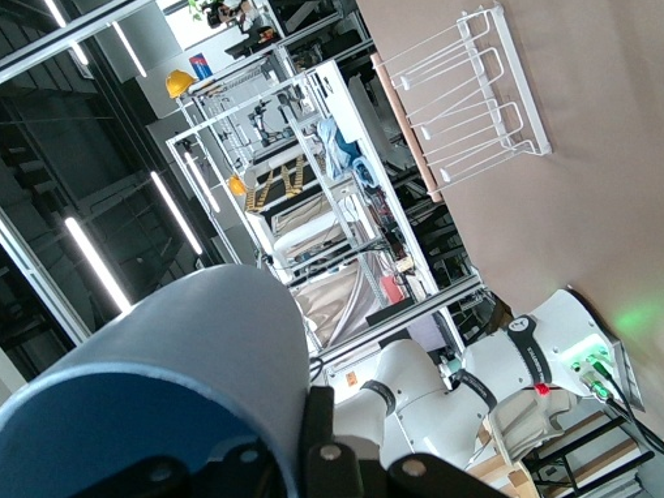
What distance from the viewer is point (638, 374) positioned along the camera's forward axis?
824 mm

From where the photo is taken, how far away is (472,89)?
2.865ft

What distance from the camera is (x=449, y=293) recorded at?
163.0 cm

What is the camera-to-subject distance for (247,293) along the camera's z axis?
0.163 m

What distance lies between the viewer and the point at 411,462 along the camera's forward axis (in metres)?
0.112

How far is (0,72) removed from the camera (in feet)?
4.089

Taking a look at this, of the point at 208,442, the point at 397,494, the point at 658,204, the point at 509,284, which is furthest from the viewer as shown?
the point at 509,284

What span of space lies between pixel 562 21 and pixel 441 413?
1.978ft

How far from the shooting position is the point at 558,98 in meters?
0.657

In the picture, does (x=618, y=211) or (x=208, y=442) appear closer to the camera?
(x=208, y=442)

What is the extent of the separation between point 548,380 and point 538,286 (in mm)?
263

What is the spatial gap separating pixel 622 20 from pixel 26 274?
1428mm

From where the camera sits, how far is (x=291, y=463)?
118 mm

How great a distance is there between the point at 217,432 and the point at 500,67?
73.4 cm

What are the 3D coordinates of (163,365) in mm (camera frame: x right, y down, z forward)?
(-36, 25, 110)

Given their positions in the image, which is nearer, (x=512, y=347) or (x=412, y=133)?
(x=412, y=133)

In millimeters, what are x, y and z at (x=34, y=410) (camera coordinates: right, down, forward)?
(-76, 41, 131)

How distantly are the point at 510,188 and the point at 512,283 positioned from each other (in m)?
0.365

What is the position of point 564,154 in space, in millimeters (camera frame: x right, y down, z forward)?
(332, -136, 712)

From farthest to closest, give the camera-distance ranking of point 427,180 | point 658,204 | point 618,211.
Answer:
point 427,180 → point 618,211 → point 658,204

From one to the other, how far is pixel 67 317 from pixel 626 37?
1.420 m

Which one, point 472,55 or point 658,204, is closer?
point 658,204

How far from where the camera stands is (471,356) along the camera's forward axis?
0.899 metres
